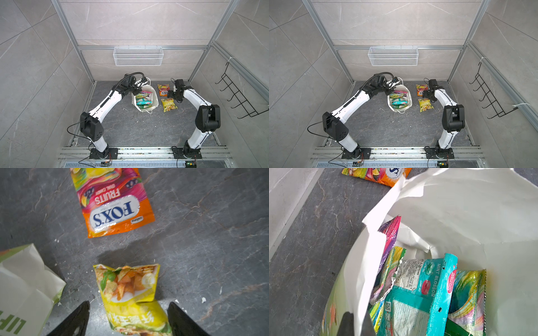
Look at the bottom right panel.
Tell me the distance between the camera and the paper bag @ (495, 221). Give it in centimeters. Round it. Don't use digits.
twenty-one centimetres
For this photo, is pixel (334, 186) or the teal packet @ (416, 313) closer to the camera?
the teal packet @ (416, 313)
Need to know the nearer one: pixel (531, 233) or pixel (283, 179).
pixel (531, 233)
From the camera, how far is pixel (477, 293)? Give it in centimeters. Round it. Don't use digits.
twenty-five centimetres
Need depth of pixel (287, 199) from the camera. Give it in centimeters. Round it. Don't use digits.
forty-two centimetres
